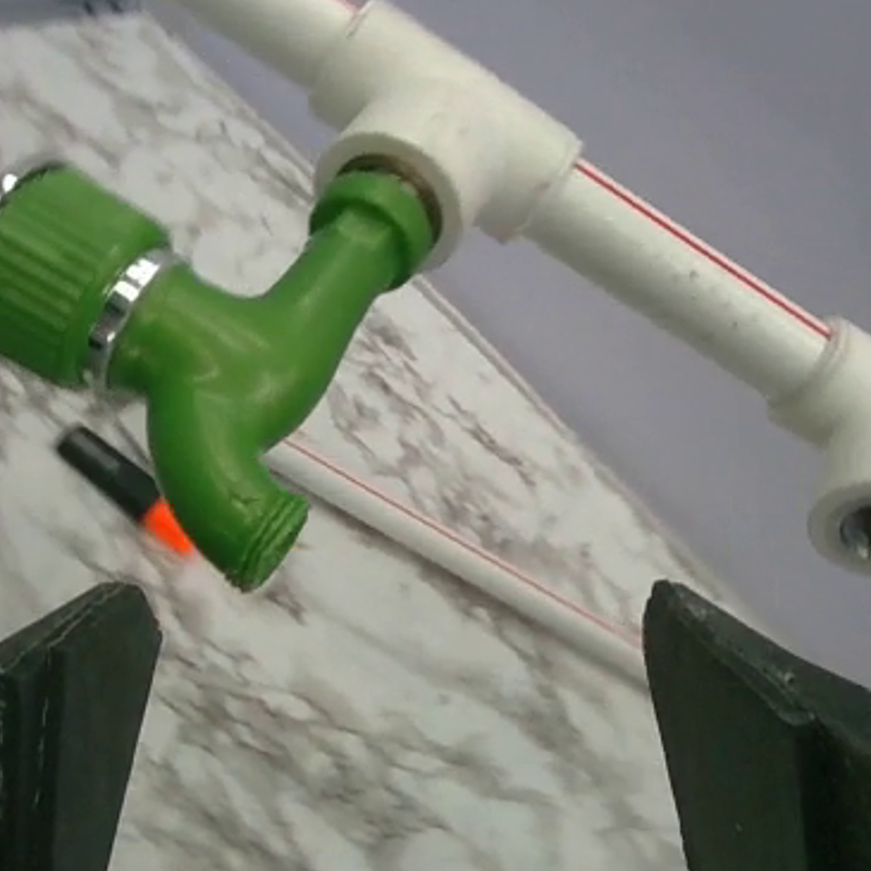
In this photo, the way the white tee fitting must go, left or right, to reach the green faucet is left.
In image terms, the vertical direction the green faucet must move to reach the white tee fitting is up.
